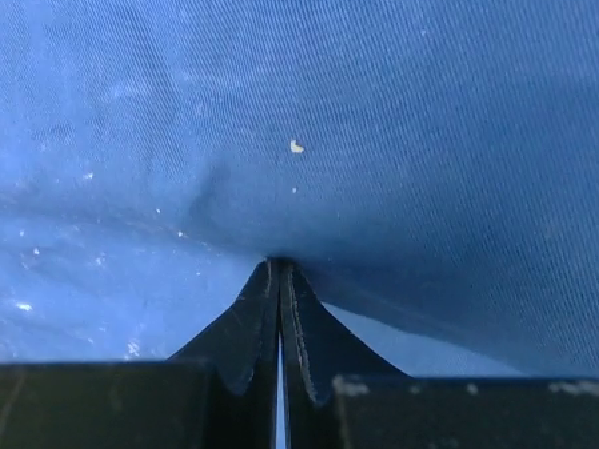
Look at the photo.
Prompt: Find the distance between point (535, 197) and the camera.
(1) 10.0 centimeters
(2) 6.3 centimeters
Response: (1) 10.0 centimeters

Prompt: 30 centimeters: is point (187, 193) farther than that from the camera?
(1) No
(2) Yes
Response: (1) No

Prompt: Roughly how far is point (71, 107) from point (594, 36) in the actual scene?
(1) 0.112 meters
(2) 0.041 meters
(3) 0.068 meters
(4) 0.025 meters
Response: (1) 0.112 meters

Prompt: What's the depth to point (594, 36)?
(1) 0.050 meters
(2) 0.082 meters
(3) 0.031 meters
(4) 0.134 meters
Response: (2) 0.082 meters

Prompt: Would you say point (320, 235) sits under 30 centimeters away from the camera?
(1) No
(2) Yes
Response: (2) Yes

